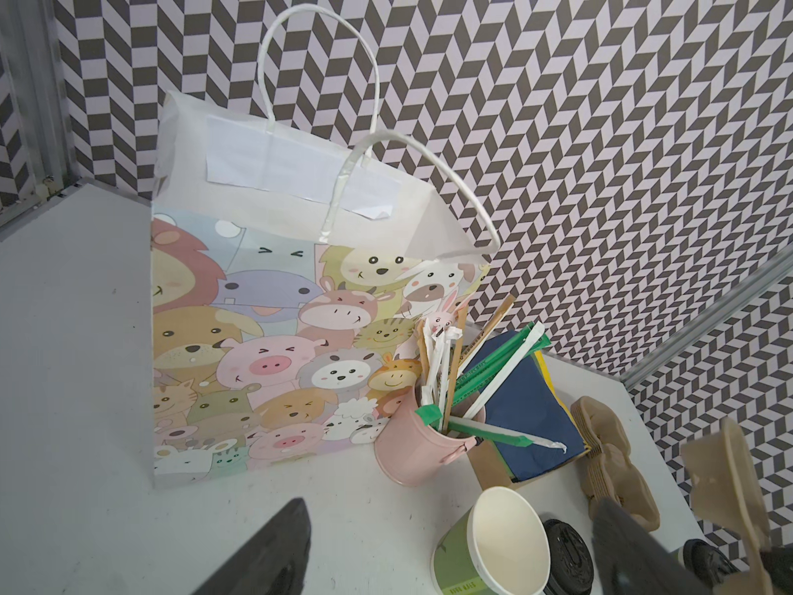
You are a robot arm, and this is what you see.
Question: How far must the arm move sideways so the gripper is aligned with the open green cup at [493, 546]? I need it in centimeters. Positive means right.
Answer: +6

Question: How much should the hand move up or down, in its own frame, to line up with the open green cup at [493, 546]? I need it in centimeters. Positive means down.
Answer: +26

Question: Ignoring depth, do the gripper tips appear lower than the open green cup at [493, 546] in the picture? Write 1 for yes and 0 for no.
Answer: 0

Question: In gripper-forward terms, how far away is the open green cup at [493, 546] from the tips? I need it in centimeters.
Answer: 15

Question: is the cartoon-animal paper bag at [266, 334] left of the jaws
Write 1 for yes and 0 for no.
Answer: 1

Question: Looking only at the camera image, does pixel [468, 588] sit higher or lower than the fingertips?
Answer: lower

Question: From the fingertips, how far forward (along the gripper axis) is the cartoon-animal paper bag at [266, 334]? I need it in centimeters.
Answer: 13

